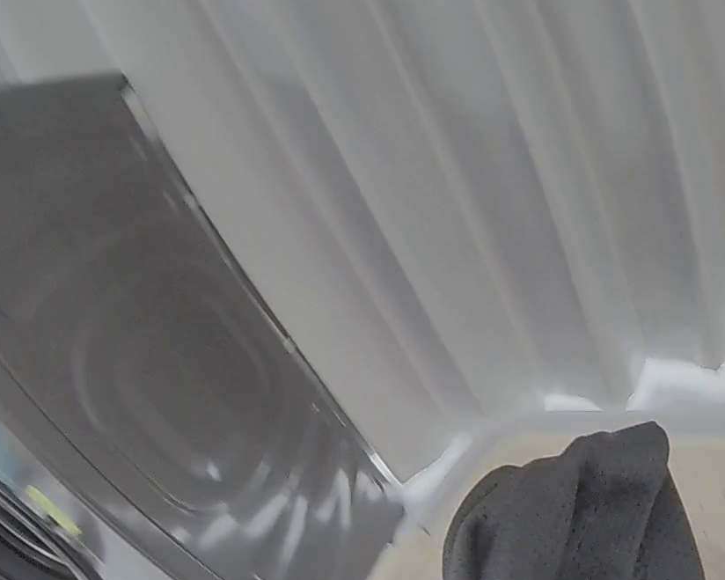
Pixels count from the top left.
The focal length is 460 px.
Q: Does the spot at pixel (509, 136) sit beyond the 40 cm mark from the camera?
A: Yes.
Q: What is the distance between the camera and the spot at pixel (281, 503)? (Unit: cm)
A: About 53.5 cm.
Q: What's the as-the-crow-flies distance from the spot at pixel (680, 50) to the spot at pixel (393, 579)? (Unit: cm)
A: About 65.6 cm.
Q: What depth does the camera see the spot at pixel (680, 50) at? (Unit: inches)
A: About 18.1 in.
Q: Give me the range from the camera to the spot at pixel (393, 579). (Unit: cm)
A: About 27.0 cm.
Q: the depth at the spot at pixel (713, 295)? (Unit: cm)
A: About 55.1 cm.
